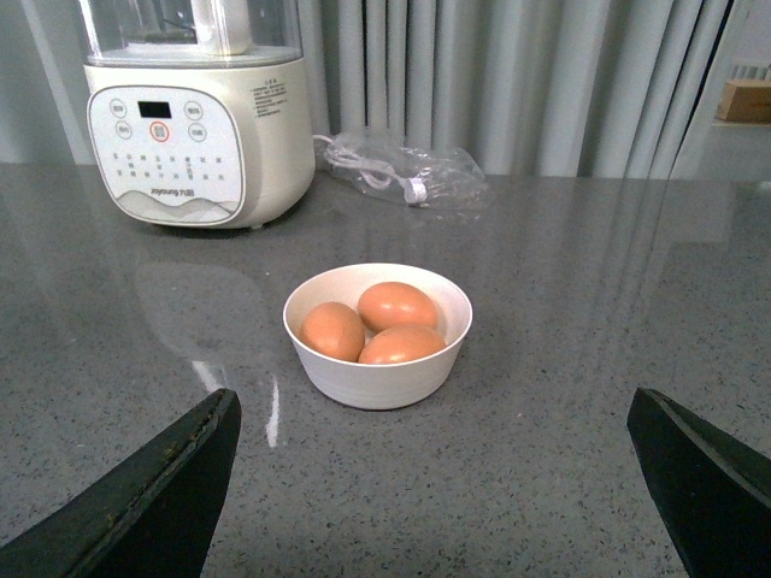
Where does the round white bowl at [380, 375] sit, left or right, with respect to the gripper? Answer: Confirmed: left.
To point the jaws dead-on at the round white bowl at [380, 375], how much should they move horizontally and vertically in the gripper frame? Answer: Go 12 mm left and 98 mm down.
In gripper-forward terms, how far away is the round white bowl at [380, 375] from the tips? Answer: Approximately 128 mm.
